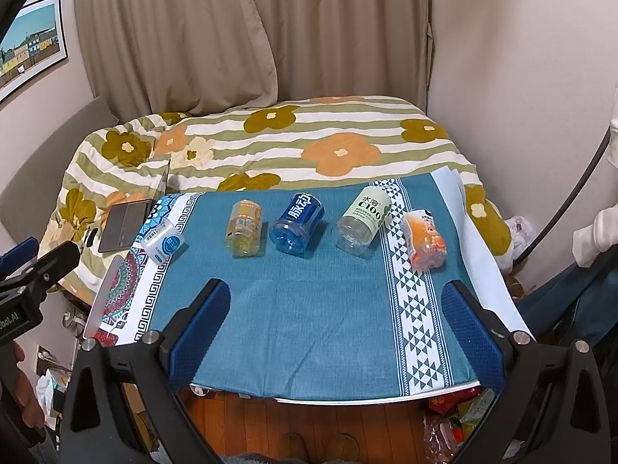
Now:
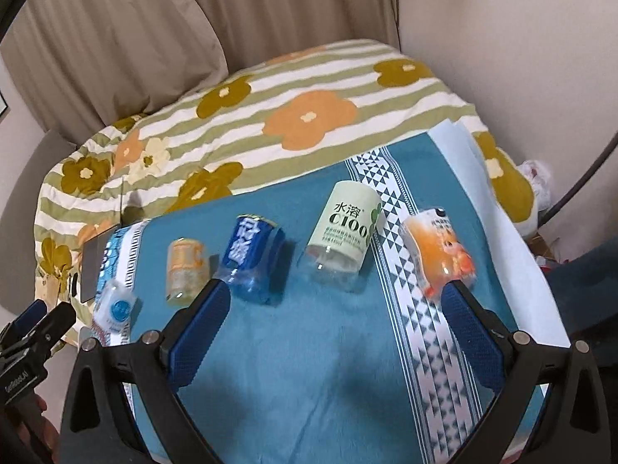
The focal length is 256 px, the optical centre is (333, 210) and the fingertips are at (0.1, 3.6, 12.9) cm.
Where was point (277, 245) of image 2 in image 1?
[317, 219]
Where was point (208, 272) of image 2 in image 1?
[260, 230]
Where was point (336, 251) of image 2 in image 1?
[361, 221]
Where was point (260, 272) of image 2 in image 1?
[306, 229]
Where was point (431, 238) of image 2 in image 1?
[420, 225]
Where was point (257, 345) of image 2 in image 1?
[287, 283]
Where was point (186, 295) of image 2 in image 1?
[246, 236]
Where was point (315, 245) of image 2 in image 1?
[347, 216]
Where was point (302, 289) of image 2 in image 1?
[329, 251]
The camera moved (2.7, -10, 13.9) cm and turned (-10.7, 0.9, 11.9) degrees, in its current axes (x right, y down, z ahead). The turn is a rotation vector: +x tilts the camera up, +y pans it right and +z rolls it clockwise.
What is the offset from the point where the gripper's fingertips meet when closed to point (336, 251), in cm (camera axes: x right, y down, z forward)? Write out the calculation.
In image 1: (361, 221)
Lens distortion: small
Without the rotation = (361, 221) rotated by (10.7, -0.9, -11.9) degrees = (354, 168)
Disparity in y = 168 - 251 = -83 px
Pixels from centre = 168 - 210 = -42 px
Depth = (focal length · move down - pixels from centre · move ahead) / disparity = (256 · (-10) - (-42) · 13.9) / (-83) = (-2560 - (-583.8)) / (-83) = -1976.2 / (-83) = 23.8 cm
Right of the camera = (x - centre x) · depth / focal length = (336 - 333) · 23.8 / 256 = 0.3 cm
Down from the camera = (y - centre y) · depth / focal length = (251 - 210) · 23.8 / 256 = 3.8 cm
Offset = (right, down, depth) - fingertips = (0.3, 3.8, 23.8) - (0.1, 3.6, 12.9) = (0.2, 0.2, 10.9) cm
Would closing now pinch that exact spot? no
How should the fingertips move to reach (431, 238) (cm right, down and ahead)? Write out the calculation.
In image 1: (420, 225)
Lens distortion: small
Without the rotation = (420, 225) rotated by (10.7, -0.9, -11.9) degrees = (413, 159)
Disparity in y = 159 - 238 = -79 px
Pixels from centre = 159 - 210 = -51 px
Depth = (focal length · move down - pixels from centre · move ahead) / disparity = (256 · (-10) - (-51) · 13.9) / (-79) = (-2560 - (-708.9)) / (-79) = -1851.1 / (-79) = 23.4 cm
Right of the camera ≈ 9.5 cm
Down from the camera ≈ 2.8 cm
Offset = (right, down, depth) - fingertips = (9.5, 2.8, 23.4) - (0.1, 3.6, 12.9) = (9.4, -0.8, 10.5) cm
Would closing now pinch that exact spot? no
